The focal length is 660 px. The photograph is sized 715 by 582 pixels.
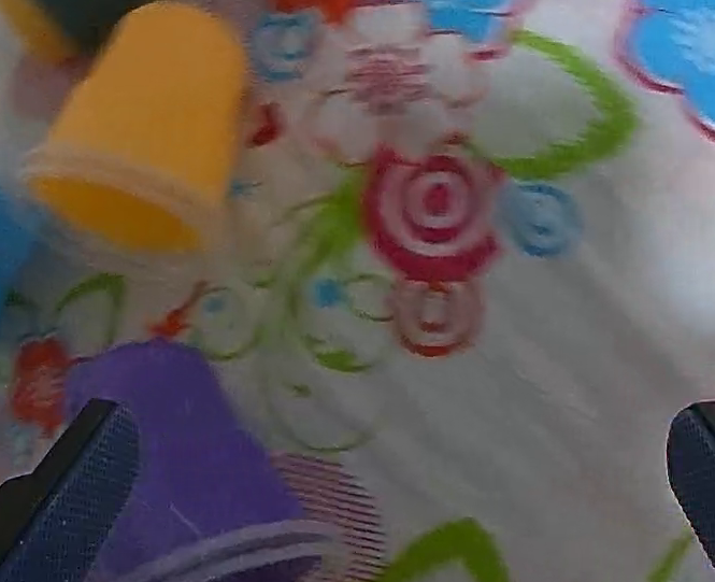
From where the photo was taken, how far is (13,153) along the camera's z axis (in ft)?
0.892

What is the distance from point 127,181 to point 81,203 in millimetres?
58

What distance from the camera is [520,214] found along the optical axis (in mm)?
219

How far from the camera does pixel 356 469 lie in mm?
212

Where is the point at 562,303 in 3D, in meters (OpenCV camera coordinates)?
(0.067, 0.005, 0.210)

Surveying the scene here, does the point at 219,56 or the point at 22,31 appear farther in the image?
the point at 22,31

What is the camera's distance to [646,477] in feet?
0.630

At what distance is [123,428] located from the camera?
111 millimetres

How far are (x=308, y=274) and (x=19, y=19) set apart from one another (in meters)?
0.163

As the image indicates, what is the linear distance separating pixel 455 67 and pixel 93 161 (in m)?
0.137

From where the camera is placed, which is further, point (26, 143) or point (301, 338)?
point (26, 143)

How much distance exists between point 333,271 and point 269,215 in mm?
33

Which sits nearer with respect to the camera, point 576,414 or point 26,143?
point 576,414

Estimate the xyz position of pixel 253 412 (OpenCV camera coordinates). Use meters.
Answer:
(-0.036, 0.042, 0.223)

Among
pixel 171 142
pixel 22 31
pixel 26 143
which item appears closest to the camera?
pixel 171 142

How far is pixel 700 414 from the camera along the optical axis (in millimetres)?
102

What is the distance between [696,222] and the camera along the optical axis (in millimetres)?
206

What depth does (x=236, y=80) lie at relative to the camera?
22.5 centimetres

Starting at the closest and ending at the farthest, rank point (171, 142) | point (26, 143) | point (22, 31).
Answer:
point (171, 142), point (22, 31), point (26, 143)

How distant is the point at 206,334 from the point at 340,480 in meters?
0.069

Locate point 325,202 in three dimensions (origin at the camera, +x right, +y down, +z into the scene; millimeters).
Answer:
(-12, -31, 235)

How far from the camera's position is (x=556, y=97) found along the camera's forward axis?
22.6cm

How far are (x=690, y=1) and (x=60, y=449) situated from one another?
26.3 cm
